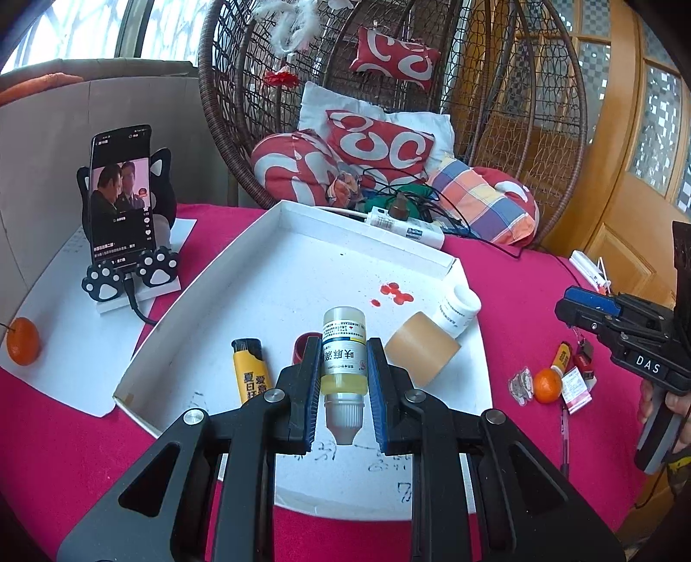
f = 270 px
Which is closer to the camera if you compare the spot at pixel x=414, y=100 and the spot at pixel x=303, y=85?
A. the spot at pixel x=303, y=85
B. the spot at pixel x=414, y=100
A
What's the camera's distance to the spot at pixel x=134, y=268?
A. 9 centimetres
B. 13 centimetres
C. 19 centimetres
C
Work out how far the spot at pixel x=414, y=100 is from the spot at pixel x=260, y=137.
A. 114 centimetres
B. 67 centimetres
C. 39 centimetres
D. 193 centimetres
B
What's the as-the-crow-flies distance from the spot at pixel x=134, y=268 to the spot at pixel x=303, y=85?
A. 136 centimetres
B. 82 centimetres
B
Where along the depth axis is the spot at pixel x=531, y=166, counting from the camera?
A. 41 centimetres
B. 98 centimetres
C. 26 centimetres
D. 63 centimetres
D
